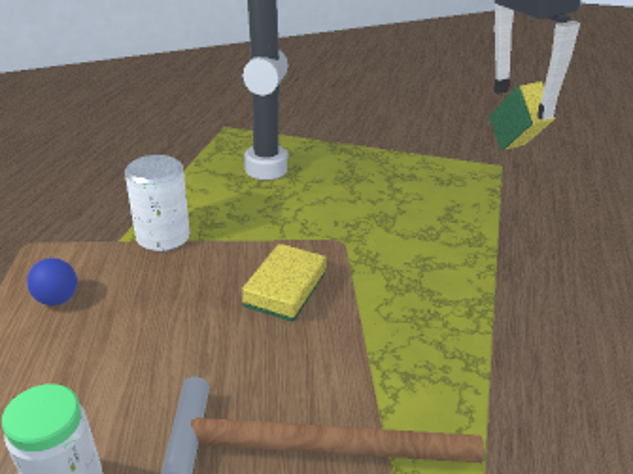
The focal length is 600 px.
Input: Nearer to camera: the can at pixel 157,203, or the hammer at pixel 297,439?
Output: The hammer
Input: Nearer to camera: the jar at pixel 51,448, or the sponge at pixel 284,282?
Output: The jar
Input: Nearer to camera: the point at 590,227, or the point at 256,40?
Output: The point at 256,40
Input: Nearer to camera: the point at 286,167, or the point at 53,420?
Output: The point at 53,420
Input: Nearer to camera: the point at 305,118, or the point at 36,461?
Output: The point at 36,461
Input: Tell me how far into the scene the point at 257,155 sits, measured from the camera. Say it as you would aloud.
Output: Nine hundred fifty-nine millimetres
